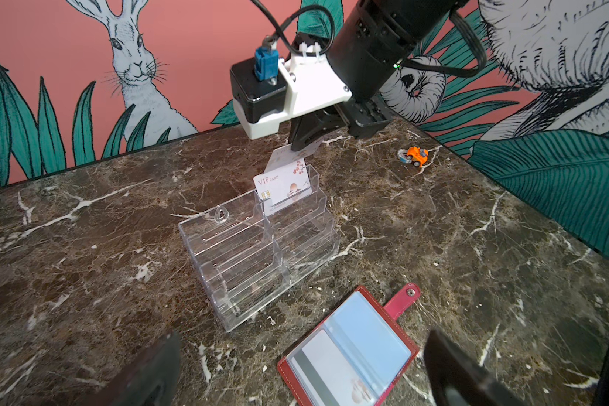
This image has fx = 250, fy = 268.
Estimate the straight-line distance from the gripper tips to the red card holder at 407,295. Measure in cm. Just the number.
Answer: 30.5
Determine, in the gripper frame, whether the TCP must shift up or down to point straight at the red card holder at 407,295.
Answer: down
